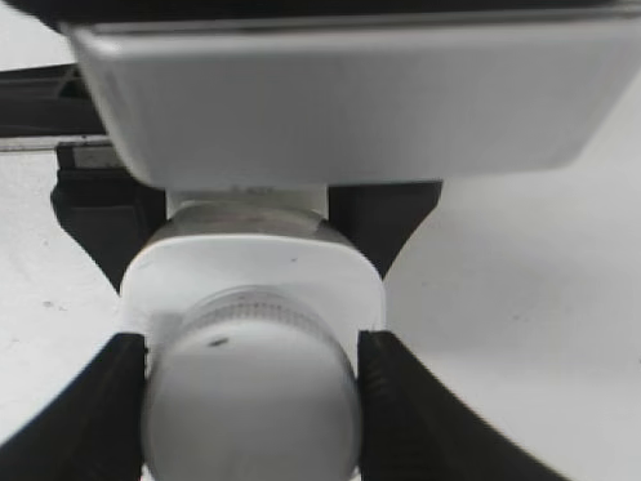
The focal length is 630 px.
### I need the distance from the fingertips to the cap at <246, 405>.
1.8 cm

